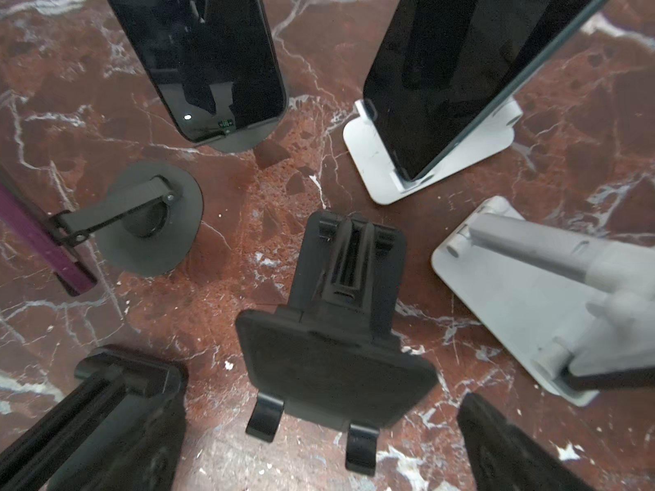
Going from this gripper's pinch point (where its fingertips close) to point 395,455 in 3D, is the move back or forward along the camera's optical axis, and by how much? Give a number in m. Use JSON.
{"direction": "forward", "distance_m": 0.080}

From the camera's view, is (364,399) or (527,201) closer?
(364,399)

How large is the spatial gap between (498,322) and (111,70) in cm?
35.2

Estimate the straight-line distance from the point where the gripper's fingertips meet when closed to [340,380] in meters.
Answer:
0.010

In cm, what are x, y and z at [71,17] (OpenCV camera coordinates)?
(-23.3, -19.3, 24.5)

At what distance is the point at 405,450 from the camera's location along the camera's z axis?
0.175m

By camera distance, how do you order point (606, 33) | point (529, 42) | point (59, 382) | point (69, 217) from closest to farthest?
1. point (529, 42)
2. point (69, 217)
3. point (59, 382)
4. point (606, 33)

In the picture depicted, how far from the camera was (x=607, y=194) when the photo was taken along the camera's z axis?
0.198 metres

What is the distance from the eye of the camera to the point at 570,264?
4.88 inches

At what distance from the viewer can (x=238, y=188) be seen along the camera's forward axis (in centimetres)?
21.0

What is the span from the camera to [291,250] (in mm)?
200

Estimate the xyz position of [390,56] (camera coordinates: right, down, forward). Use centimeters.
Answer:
(3.5, -9.8, 15.5)

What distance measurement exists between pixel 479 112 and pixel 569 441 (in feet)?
0.630

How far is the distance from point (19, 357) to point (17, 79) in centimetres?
22.2

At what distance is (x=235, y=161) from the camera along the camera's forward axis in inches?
8.42

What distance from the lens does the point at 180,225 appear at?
8.09 inches

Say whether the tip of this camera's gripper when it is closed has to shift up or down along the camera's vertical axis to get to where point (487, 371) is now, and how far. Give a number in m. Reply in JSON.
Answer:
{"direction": "down", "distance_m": 0.025}

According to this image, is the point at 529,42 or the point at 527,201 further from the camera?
the point at 527,201

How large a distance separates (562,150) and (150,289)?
1.032ft

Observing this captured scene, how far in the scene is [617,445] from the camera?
17.1 cm

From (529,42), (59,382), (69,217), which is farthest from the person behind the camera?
(59,382)

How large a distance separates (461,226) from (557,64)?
5.99 inches

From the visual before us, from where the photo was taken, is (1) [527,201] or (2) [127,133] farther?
(2) [127,133]

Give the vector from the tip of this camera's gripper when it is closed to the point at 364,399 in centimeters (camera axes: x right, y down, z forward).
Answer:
(1.6, 0.4, 1.2)

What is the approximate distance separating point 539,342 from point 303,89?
234 mm

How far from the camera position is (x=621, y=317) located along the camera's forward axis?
0.338 feet

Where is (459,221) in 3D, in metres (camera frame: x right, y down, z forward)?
(0.093, -0.016, 0.199)
